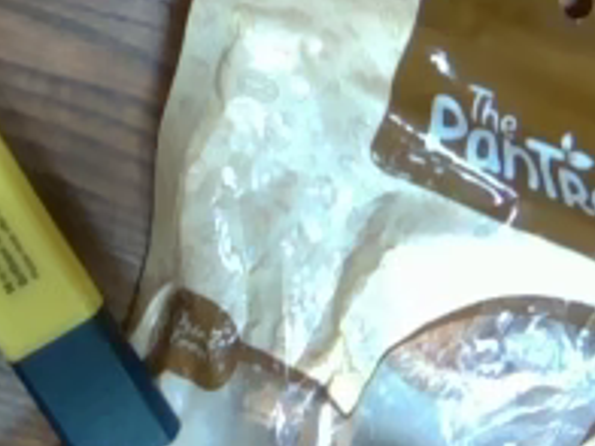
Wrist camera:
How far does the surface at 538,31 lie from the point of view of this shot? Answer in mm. About 222 millimetres.
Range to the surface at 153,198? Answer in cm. About 22.4 centimetres.
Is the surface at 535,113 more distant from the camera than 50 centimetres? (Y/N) N.
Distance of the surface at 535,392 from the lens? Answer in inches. About 8.9 inches.
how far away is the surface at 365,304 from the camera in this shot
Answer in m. About 0.211 metres.
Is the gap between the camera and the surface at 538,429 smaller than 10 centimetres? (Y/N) N.
